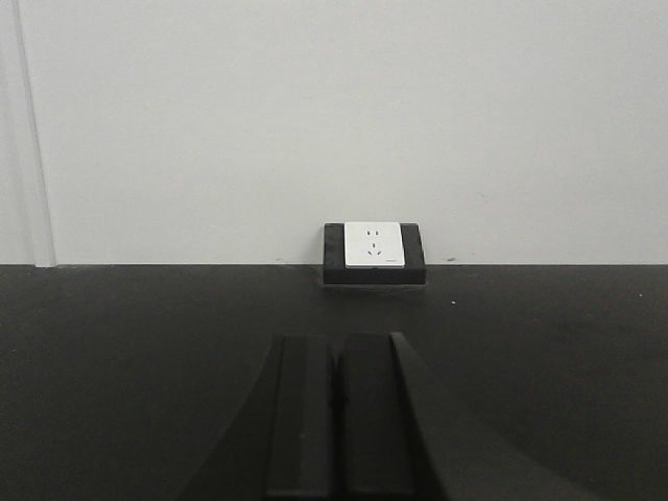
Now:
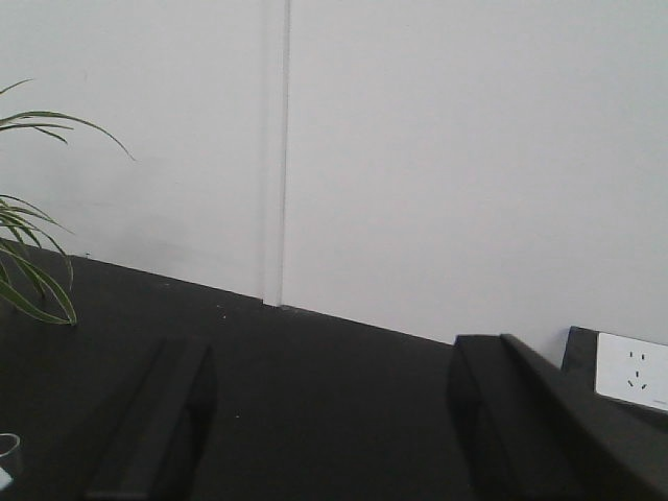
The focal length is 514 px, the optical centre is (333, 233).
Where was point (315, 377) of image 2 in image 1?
[100, 309]
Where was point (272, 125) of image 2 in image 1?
[10, 77]
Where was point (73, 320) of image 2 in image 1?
out of view
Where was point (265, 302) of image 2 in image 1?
[38, 265]
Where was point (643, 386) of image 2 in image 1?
[378, 253]
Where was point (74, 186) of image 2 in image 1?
out of view
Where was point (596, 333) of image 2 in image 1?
[342, 224]
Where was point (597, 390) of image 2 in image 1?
[347, 263]
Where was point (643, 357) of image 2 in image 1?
[377, 233]
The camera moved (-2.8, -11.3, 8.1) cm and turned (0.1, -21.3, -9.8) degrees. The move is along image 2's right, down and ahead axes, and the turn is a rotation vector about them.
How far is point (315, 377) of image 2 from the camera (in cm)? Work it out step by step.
Match in image 1: (100, 309)
Lens distortion: small
With the camera's turn undone = (100, 309) rotated by (-0.1, 21.3, 9.8) degrees = (296, 281)
Parallax in y = 281 - 377 = -96 px
Pixels from centre = 281 - 233 = 48 px
Depth = (focal length * move down - pixels from centre * move ahead) / parallax = (514 * (-11.3) - 48 * 8.1) / (-96) = (-5808.2 - 388.8) / (-96) = -6197 / (-96) = 64.6 cm
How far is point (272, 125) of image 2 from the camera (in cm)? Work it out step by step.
Match in image 1: (10, 77)
Lens distortion: small
With the camera's turn undone = (10, 77) rotated by (-0.1, 21.3, 9.8) degrees = (259, 67)
Parallax in y = 67 - 125 = -58 px
Pixels from centre = 67 - 233 = -166 px
Depth = (focal length * move down - pixels from centre * move ahead) / parallax = (514 * (-11.3) - (-166) * 8.1) / (-58) = (-5808.2 - (-1344.6)) / (-58) = -4463.6 / (-58) = 77.0 cm
